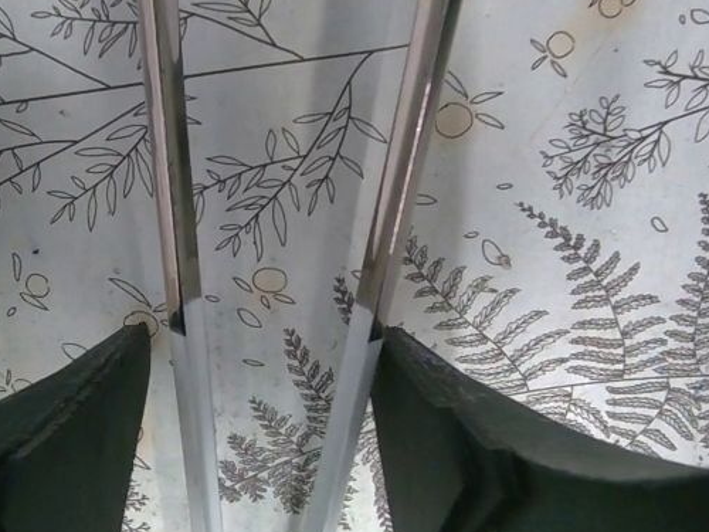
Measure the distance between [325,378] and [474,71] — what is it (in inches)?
3.19

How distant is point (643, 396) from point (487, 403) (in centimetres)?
9.1

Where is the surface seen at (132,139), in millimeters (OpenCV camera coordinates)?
(-50, -29, 133)

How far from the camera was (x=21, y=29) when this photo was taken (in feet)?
0.40

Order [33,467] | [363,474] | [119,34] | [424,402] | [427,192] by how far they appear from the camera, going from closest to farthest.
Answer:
[33,467]
[424,402]
[119,34]
[427,192]
[363,474]

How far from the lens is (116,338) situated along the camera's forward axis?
0.12 meters

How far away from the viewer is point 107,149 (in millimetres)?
132

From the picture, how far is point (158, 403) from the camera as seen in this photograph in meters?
0.15

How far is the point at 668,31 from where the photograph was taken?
0.14 metres

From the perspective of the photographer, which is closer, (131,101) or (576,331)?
(131,101)

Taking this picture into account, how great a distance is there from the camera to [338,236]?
14.6cm

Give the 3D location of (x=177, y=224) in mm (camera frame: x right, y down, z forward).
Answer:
(-42, -10, 139)

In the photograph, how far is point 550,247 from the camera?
0.15 m

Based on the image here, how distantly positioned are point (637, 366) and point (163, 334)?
0.12 m

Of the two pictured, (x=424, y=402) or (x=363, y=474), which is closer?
(x=424, y=402)

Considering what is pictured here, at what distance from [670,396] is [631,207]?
54 mm

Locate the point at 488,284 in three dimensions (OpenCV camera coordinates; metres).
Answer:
(0.032, 0.004, 0.155)

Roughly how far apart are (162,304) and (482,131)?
86 mm

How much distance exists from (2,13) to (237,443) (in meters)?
0.12

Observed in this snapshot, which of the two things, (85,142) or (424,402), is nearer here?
(424,402)

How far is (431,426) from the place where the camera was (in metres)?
0.09

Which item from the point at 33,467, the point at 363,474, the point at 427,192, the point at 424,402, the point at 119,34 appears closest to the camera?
the point at 33,467

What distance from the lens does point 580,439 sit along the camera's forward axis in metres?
0.09
